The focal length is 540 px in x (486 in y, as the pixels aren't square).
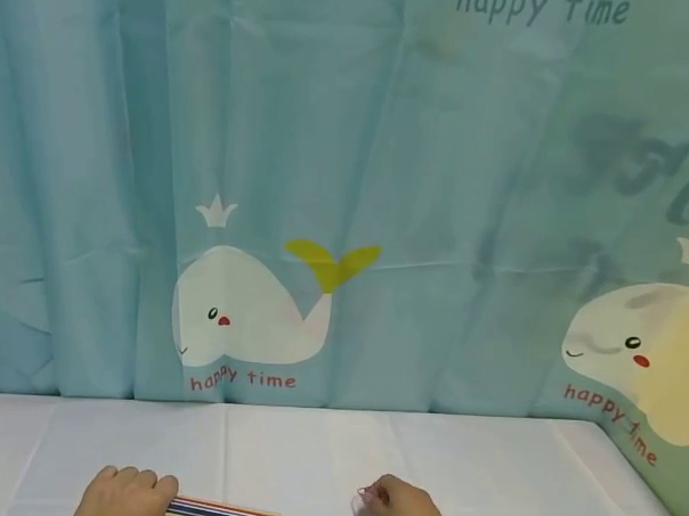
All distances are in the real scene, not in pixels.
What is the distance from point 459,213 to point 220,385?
431 mm

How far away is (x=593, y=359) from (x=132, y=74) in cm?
74.8

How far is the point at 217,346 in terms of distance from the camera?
76.4cm

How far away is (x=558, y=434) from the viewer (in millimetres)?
856

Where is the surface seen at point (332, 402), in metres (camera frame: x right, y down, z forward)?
(-0.019, 0.248, 0.832)

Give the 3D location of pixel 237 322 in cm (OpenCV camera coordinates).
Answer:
(-15.1, 10.1, 74.5)

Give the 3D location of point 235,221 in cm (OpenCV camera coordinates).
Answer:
(-13.5, -5.1, 66.3)

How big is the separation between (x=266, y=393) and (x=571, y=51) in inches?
23.85

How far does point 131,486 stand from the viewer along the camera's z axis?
0.47m

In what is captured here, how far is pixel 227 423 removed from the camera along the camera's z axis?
0.77 m

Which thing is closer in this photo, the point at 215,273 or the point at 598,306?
the point at 215,273

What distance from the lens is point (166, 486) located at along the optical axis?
50.6 centimetres

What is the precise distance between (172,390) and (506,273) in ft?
1.64

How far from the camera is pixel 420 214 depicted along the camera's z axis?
0.68 m

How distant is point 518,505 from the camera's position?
71.3 cm

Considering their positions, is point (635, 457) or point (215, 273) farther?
point (635, 457)

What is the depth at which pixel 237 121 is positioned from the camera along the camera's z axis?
1.940ft

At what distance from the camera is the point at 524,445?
82.3 centimetres

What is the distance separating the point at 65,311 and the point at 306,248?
13.21 inches

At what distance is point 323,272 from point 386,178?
149 millimetres
